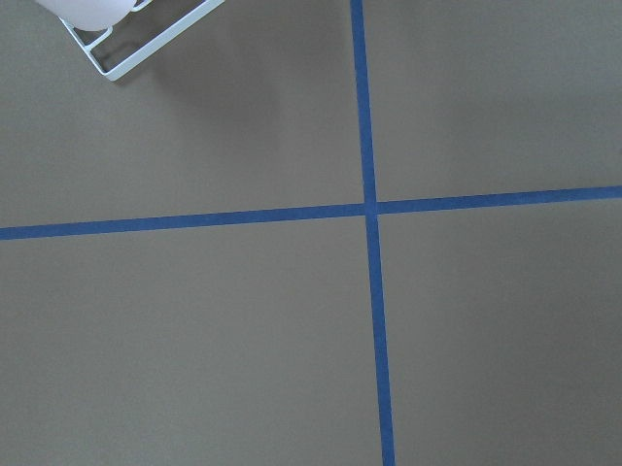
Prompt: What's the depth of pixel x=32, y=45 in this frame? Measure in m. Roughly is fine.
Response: 0.37 m.

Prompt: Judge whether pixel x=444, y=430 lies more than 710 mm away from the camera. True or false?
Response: False.

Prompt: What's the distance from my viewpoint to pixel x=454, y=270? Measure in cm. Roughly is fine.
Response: 36 cm.

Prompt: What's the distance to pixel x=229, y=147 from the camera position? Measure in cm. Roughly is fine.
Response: 37 cm.

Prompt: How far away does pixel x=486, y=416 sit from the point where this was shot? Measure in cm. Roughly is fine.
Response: 36 cm.

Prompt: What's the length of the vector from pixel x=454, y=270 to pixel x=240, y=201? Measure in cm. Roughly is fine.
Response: 18 cm.

